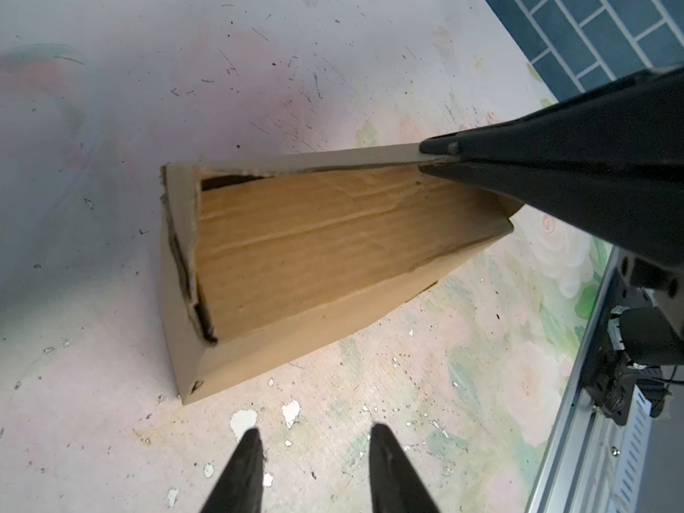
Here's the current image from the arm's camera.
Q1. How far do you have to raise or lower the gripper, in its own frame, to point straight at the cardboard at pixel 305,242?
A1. Up by 3.0 centimeters

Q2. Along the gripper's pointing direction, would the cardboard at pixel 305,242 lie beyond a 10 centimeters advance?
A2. No

